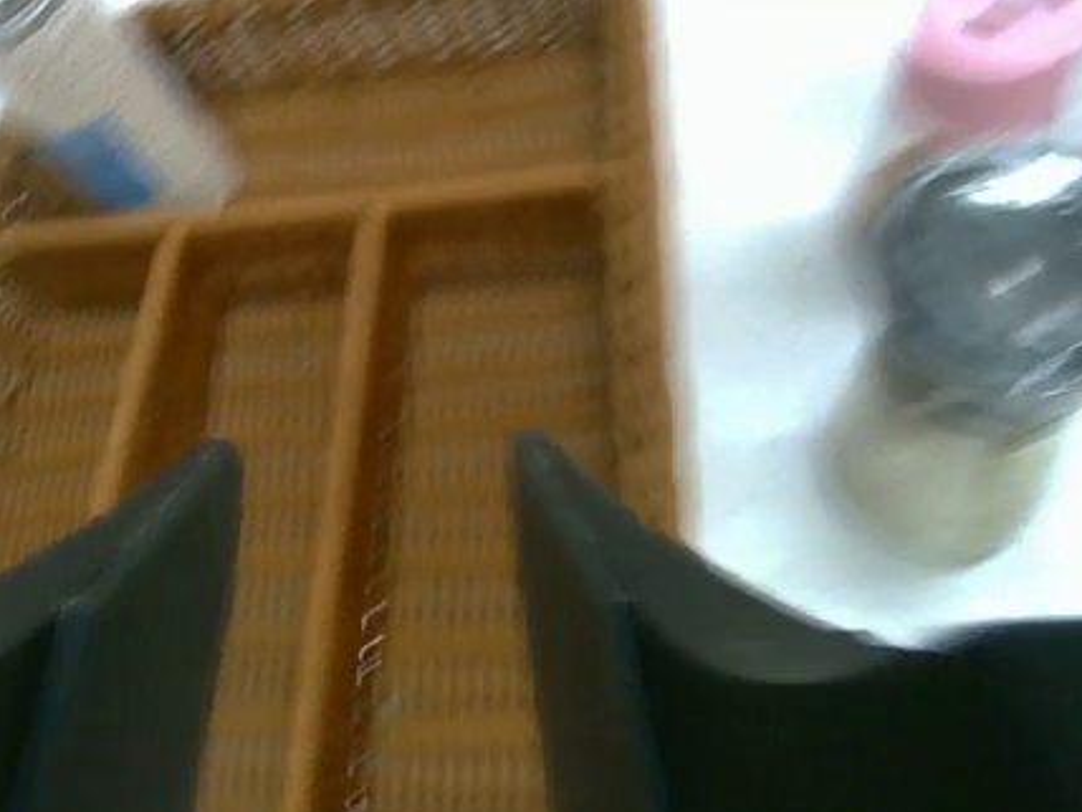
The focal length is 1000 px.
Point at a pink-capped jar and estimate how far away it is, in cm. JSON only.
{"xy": [1012, 24], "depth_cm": 26.7}
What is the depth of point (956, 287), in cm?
21.2
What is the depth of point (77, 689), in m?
0.08
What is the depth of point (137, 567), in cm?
9.5
